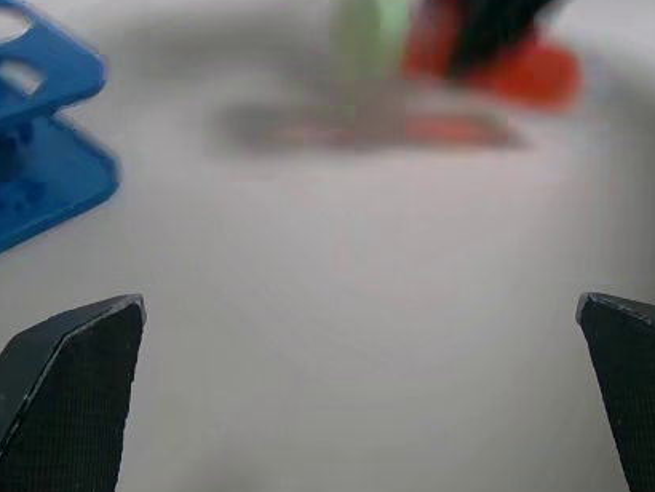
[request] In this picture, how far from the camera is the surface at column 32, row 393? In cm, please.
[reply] Roughly 6 cm.
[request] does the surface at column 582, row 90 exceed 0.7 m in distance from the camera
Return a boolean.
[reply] False
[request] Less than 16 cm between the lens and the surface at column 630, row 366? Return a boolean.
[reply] True
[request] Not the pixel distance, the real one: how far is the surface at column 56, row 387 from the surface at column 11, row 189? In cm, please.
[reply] Roughly 15 cm.
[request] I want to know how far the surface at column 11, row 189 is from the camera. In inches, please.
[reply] Roughly 8 in.
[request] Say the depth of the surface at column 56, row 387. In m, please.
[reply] Roughly 0.07 m.
